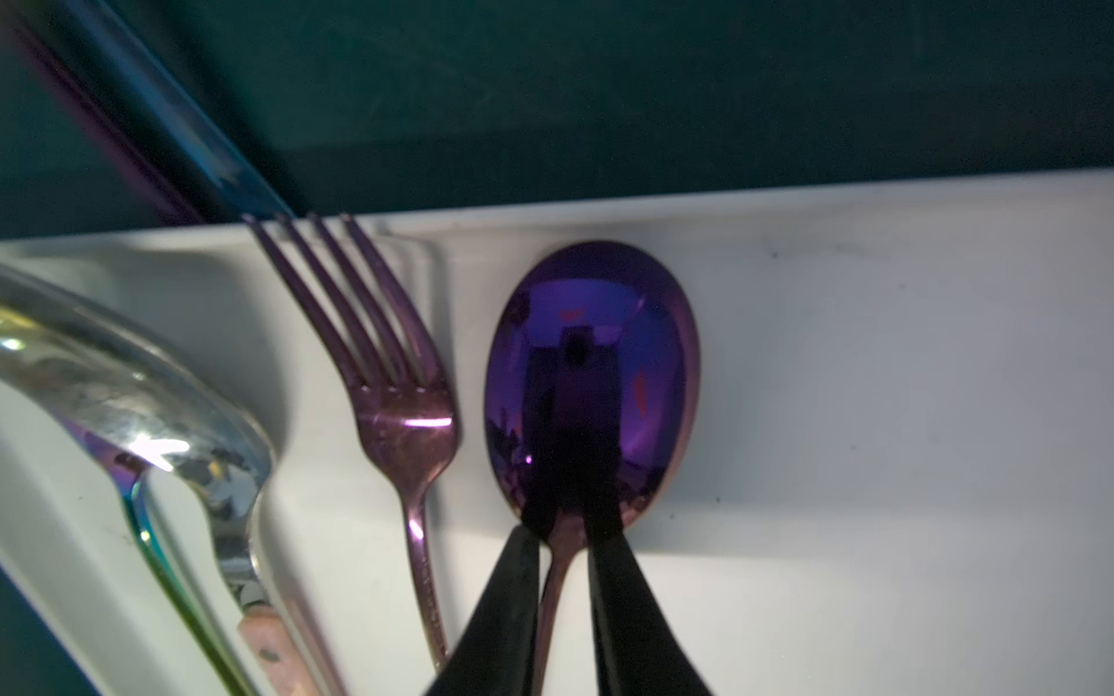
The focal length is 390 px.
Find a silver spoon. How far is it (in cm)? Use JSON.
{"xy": [125, 397], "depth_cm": 7.7}
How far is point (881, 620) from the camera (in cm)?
10.3
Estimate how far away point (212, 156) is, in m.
0.077
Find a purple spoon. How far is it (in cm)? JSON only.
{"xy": [593, 366], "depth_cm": 7.3}
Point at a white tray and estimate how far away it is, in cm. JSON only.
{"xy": [872, 544], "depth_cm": 9.5}
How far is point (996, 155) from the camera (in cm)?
6.9
